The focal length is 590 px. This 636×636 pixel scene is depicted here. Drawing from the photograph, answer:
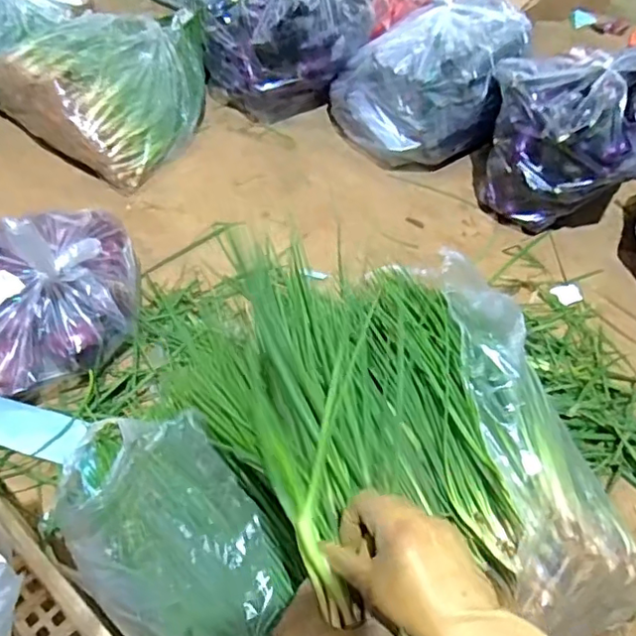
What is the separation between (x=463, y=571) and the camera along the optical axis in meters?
0.370

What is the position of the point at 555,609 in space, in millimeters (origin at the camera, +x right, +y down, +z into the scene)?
(237, 292, 583)

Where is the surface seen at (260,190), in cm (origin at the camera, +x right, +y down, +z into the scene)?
(-12.5, -27.3, 127.8)

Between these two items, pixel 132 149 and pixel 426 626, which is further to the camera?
pixel 132 149

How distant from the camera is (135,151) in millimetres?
1231

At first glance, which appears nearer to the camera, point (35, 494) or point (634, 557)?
point (634, 557)

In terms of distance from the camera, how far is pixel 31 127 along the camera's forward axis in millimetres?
1238

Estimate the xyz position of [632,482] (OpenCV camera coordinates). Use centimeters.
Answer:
(50.1, 26.4, 94.8)

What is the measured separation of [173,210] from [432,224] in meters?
0.550

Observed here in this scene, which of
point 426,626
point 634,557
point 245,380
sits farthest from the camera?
point 245,380

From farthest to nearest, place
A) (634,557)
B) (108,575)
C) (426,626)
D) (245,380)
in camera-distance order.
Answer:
(245,380) → (634,557) → (108,575) → (426,626)

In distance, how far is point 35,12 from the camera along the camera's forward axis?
1331mm

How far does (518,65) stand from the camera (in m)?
1.271

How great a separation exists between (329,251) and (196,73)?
54.7 centimetres

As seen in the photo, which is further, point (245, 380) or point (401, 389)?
point (245, 380)

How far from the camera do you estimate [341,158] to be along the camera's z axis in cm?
136.9

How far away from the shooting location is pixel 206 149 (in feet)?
4.367

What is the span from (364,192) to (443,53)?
31.1 cm

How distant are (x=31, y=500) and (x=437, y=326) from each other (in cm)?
62.0

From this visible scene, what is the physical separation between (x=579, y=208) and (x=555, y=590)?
0.922 meters

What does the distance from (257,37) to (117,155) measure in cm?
40.0

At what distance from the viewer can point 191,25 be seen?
140.0 cm

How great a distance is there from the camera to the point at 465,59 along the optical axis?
1258 mm
